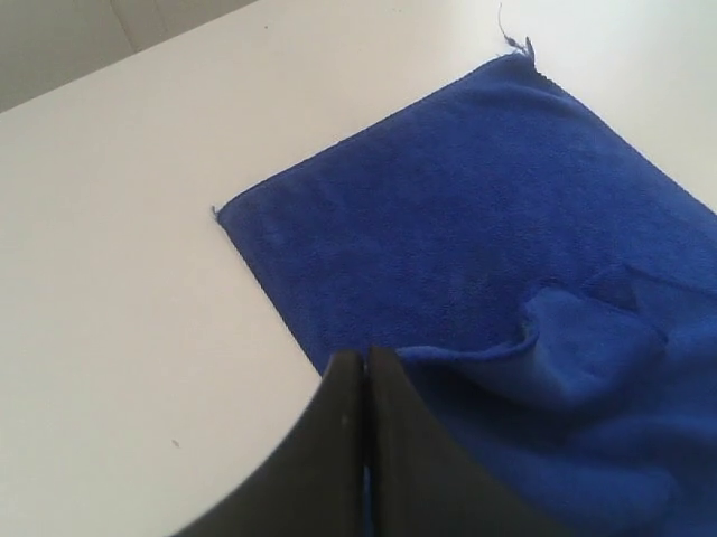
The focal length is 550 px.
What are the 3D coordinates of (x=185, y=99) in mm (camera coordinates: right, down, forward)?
(-147, -125, 476)

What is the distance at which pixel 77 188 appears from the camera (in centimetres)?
42.8

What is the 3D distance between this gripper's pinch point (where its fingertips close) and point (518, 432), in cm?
21.2

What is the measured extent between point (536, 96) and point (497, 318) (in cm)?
19.5

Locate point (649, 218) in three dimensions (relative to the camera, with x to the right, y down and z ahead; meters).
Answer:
(0.194, -0.017, 0.368)

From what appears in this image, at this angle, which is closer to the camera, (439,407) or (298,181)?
(439,407)

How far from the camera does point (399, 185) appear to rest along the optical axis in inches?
15.82

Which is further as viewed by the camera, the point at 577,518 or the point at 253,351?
the point at 253,351

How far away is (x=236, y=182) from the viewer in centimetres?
42.3

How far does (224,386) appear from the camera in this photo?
13.21 inches

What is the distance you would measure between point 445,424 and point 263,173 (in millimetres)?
231

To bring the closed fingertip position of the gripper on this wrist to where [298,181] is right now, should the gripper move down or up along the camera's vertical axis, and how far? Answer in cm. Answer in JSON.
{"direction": "up", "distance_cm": 7.9}

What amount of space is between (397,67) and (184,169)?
0.662 feet

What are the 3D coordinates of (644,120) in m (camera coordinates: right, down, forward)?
(0.223, -0.096, 0.432)

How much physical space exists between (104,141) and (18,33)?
0.354 meters

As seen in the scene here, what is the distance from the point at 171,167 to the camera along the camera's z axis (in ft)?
1.427

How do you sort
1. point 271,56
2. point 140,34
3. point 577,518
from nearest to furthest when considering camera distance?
point 577,518
point 271,56
point 140,34

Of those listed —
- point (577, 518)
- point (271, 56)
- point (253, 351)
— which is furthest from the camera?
point (271, 56)

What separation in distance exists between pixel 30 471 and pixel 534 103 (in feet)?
1.370

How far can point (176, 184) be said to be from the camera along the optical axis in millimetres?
425

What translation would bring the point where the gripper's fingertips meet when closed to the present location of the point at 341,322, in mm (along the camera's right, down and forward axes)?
(-11, 18, 229)

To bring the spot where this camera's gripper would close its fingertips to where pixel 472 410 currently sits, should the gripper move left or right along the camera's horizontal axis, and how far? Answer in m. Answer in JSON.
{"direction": "right", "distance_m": 0.062}

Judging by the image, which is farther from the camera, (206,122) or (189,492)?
(206,122)

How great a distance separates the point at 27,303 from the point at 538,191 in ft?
1.169

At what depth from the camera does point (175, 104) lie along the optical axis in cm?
47.4

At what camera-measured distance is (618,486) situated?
281 millimetres

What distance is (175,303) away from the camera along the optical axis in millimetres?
369
